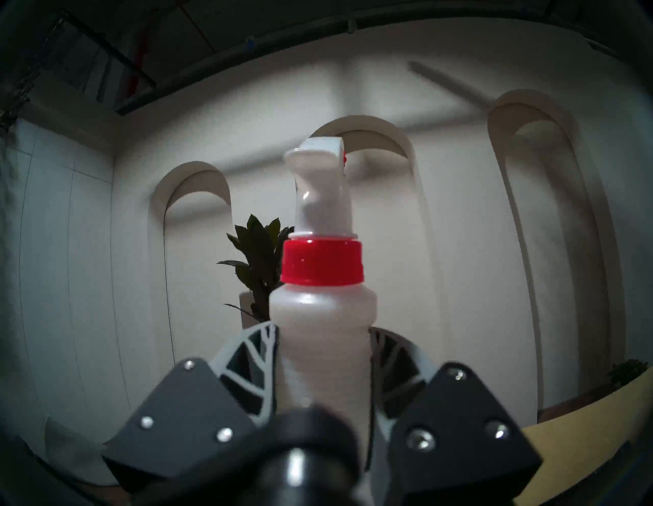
<question>Could you estimate how far the spot at 472,97 is from the camera, in m? Round it. Tell me briefly.</question>
<answer>I'd say 1.5 meters.</answer>
<question>Please tell me the depth of the spot at 507,52 as seen from the camera. Report lengths in m. Round it. Tell me briefly.</question>
<answer>I'd say 1.5 meters.</answer>
<question>Which of the spot at 206,38 and the spot at 195,67 is at the front, depth-wise? Tell me briefly.</question>
<answer>The spot at 195,67, it seems.</answer>
<question>please estimate depth for the spot at 385,288
Report lengths in m. Round it. Tell me briefly.</question>
<answer>Roughly 1.7 meters from the viewpoint.</answer>
